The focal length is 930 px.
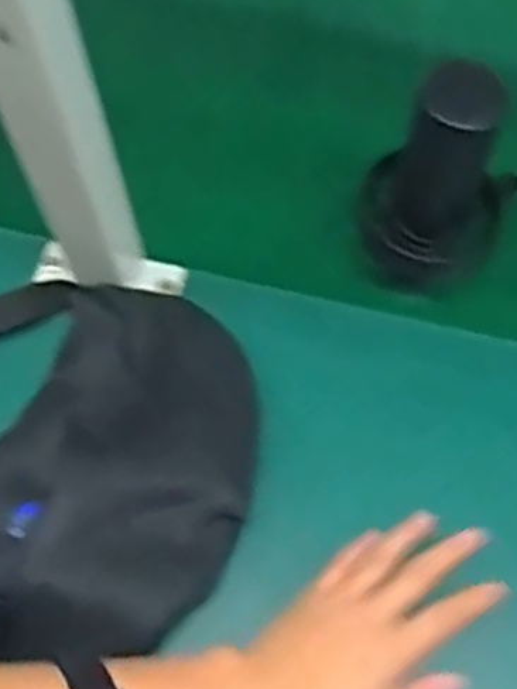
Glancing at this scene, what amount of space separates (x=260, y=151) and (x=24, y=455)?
0.528 meters

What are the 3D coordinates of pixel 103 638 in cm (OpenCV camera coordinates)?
(-8.6, 16.5, 51.9)

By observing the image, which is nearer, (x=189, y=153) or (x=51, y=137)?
(x=51, y=137)

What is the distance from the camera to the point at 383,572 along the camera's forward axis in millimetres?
544

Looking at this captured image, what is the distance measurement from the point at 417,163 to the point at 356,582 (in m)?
0.258

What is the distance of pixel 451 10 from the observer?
0.934 m

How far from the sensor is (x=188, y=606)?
0.547 meters

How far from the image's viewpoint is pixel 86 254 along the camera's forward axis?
0.644 meters

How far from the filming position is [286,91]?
97.1 centimetres

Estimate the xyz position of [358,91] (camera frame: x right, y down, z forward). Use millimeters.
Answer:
(104, -259, 969)

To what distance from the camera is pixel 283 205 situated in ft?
3.261

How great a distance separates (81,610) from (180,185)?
56.4cm

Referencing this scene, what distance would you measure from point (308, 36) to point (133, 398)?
0.535 m

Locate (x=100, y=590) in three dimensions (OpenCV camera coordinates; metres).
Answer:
(-0.087, 0.138, 0.521)

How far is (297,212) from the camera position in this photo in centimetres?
99.6

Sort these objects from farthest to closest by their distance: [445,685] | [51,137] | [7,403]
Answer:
1. [7,403]
2. [51,137]
3. [445,685]

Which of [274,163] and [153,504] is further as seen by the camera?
[274,163]

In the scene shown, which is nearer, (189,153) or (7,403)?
(7,403)

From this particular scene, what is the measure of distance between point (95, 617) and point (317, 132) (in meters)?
0.614

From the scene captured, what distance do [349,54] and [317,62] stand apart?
0.034 meters

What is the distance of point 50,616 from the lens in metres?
0.514

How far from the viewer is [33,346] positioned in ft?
2.155

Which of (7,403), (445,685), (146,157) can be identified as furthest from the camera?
(146,157)
